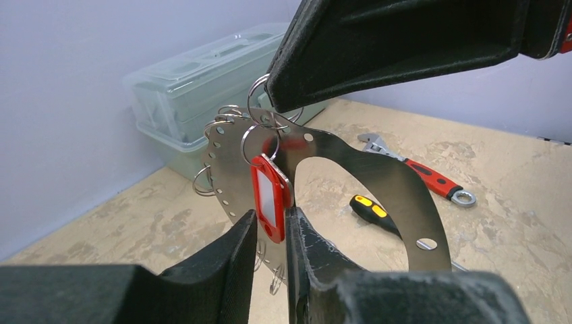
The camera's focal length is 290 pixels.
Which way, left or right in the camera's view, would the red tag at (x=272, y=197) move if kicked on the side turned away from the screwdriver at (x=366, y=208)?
Right
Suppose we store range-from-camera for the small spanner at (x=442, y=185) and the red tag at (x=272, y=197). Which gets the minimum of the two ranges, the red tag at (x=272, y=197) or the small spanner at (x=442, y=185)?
The red tag
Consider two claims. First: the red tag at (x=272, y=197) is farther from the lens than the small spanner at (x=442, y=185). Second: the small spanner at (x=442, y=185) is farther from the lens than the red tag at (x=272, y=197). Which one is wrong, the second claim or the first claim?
The first claim
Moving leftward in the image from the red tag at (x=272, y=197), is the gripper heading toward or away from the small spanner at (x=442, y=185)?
Away from
